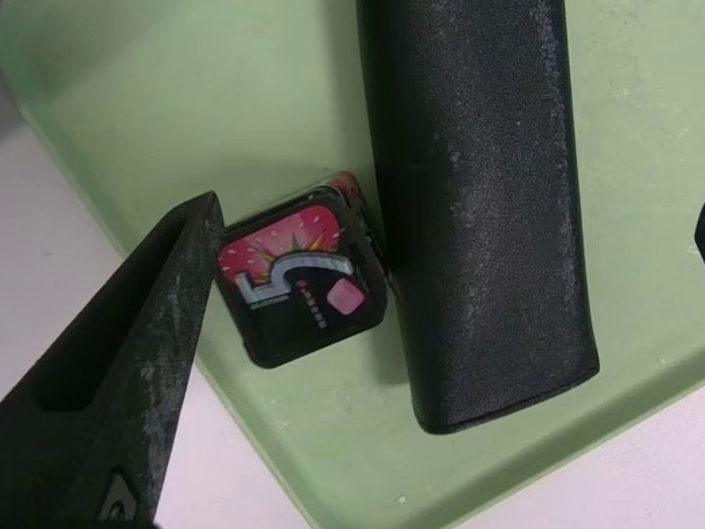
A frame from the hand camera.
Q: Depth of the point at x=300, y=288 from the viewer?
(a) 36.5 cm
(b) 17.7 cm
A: (b) 17.7 cm
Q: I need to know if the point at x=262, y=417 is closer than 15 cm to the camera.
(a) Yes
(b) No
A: (b) No
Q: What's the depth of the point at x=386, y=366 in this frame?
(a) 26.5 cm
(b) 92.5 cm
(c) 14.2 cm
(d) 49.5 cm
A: (a) 26.5 cm
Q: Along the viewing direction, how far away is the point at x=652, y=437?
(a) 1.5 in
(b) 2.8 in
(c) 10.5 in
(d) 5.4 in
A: (c) 10.5 in
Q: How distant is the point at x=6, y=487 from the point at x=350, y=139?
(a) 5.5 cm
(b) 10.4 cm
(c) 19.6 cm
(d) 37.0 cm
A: (c) 19.6 cm
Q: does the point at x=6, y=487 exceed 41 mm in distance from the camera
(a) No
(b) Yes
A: (b) Yes
